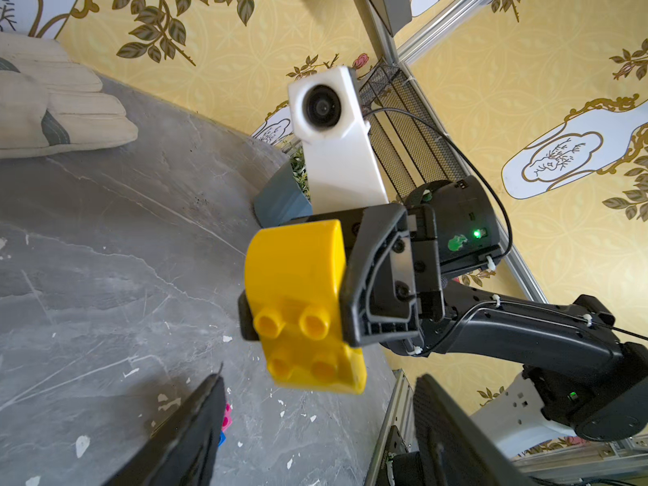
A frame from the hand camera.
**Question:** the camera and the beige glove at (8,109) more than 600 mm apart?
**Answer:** No.

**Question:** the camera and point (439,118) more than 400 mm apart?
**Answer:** Yes.

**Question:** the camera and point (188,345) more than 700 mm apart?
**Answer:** No.

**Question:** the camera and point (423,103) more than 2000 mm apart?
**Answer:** No.

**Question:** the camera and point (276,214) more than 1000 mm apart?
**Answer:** No.

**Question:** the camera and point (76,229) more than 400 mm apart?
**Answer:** No.

